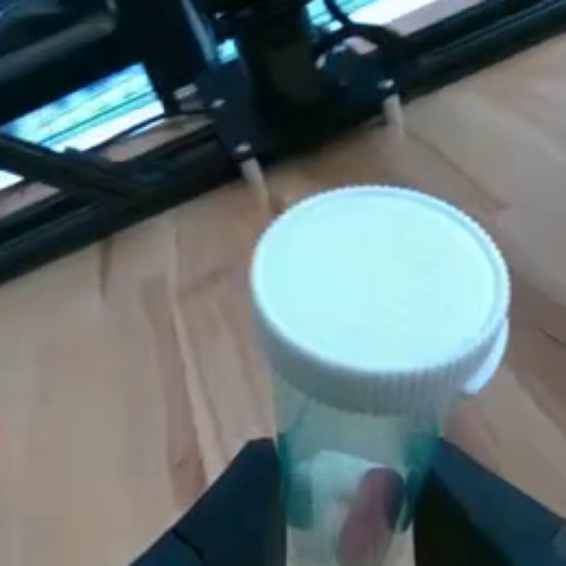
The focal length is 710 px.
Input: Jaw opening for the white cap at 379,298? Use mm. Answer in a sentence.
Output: Edge to edge, the white cap at 379,298 spans 23 mm.
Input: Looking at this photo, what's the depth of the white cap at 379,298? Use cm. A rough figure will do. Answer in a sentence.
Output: In this image, the depth of the white cap at 379,298 is roughly 6 cm.
